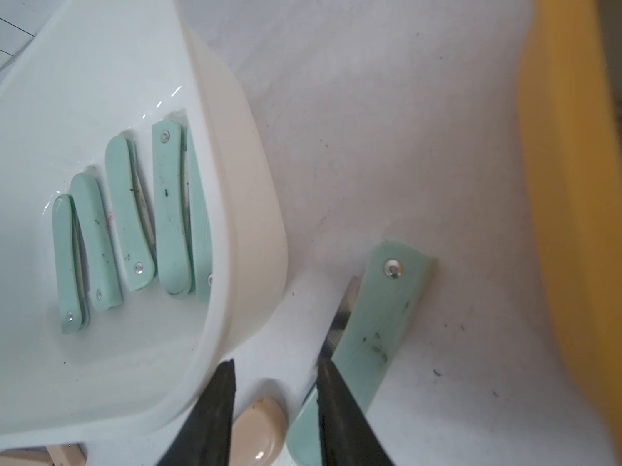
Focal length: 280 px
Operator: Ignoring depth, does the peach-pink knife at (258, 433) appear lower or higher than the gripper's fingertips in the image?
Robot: In the image, the peach-pink knife at (258, 433) appears lower than the gripper's fingertips.
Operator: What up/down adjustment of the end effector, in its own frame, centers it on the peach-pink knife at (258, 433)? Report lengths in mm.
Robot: It's 43 mm down in the gripper's frame.
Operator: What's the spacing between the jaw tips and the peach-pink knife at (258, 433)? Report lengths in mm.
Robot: Around 44 mm to the peach-pink knife at (258, 433).
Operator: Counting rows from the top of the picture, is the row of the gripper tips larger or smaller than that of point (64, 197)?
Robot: The row number is larger for the gripper tips.
